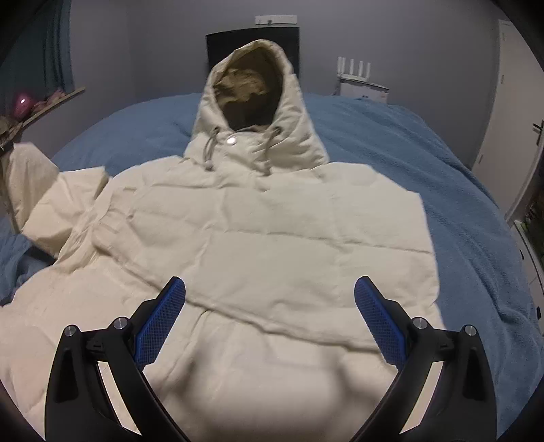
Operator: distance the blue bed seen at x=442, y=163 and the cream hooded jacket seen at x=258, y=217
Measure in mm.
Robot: 425 millimeters
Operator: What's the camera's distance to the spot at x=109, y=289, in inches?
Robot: 6.4 inches
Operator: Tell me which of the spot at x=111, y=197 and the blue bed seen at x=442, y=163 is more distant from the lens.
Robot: The blue bed seen at x=442, y=163
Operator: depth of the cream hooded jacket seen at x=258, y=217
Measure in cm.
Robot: 23.8 centimeters
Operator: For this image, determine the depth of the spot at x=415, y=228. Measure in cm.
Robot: 20.5 centimeters
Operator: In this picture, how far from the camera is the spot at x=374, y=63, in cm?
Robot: 110.3 centimeters
